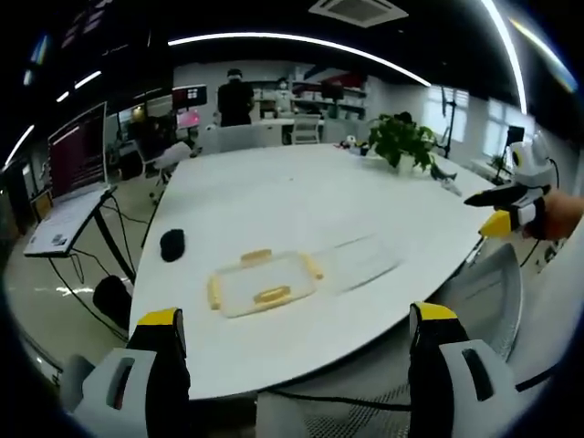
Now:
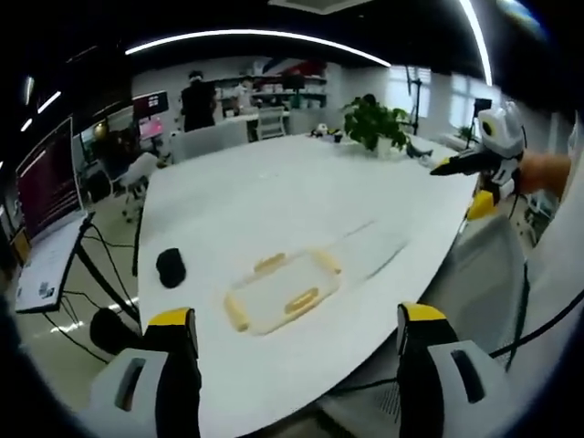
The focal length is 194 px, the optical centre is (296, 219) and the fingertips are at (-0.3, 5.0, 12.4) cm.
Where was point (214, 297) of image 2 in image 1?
[202, 276]
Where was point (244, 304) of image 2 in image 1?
[222, 287]
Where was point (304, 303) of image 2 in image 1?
[274, 297]
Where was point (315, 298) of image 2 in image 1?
[286, 296]
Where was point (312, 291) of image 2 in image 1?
[283, 288]
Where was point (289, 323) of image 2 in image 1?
[258, 313]
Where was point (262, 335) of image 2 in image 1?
[229, 318]
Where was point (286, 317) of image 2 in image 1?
[256, 306]
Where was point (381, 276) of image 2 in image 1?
[363, 290]
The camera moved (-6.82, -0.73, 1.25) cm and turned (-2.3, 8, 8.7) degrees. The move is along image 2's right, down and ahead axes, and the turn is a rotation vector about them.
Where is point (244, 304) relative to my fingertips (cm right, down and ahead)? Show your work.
Same point in image 1: (222, 287)
Lens distortion: small
Without the rotation = (222, 287) rotated by (2.3, -8, -8.7) degrees = (202, 295)
Parallax in x = 202 - 244 = -42 px
Pixels from centre = 202 - 296 = -94 px
Depth = (focal length * move right - pixels from centre * move ahead) / parallax = (194 * (-6.82) - (-94) * 1.25) / (-42) = (-1323.08 - (-117.5)) / (-42) = -1205.58 / (-42) = 28.7 cm
Right of the camera: about -8.5 cm
Down from the camera: about 13.8 cm
From the fingertips = (right, down, depth) - fingertips = (-8.5, 13.8, 28.7) - (-0.3, 5.0, 12.4) = (-8.2, 8.8, 16.3) cm
Would the fingertips close on that exact spot? no
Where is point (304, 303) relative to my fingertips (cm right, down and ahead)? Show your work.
Same point in image 1: (274, 297)
Lens distortion: small
Without the rotation = (274, 297) rotated by (2.3, -8, -8.7) degrees = (258, 294)
Parallax in x = 258 - 304 = -46 px
Pixels from centre = 258 - 296 = -38 px
Depth = (focal length * move right - pixels from centre * move ahead) / parallax = (194 * (-6.82) - (-38) * 1.25) / (-46) = (-1323.08 - (-47.5)) / (-46) = -1275.58 / (-46) = 27.7 cm
Right of the camera: about 1.1 cm
Down from the camera: about 12.8 cm
From the fingertips = (right, down, depth) - fingertips = (1.1, 12.8, 27.7) - (-0.3, 5.0, 12.4) = (1.4, 7.8, 15.3) cm
Would the fingertips close on that exact spot? no
